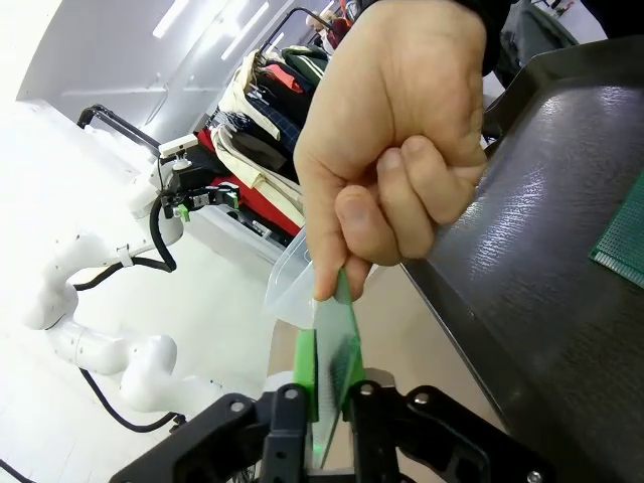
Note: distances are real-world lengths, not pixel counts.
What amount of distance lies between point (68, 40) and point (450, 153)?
7.870 feet

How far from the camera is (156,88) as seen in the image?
3.391m

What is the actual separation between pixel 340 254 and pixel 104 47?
2750 mm

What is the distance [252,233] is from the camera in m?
2.284

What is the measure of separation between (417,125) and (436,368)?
28.2 cm

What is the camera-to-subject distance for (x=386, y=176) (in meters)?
0.160

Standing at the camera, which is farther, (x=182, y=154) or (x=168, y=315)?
(x=168, y=315)

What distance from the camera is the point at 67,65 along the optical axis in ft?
5.534

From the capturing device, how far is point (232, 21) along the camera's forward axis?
385.6cm

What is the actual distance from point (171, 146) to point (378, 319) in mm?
500

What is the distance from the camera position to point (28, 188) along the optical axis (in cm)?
165.6

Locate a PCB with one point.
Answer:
(338,338)

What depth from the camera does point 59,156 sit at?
159.2 centimetres

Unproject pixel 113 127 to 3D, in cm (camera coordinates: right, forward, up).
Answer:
(-128.0, 185.6, 75.0)

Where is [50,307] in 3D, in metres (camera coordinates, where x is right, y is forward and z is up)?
(-0.673, 0.707, -0.139)

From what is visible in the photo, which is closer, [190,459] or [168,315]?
[190,459]

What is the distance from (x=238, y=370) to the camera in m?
2.042
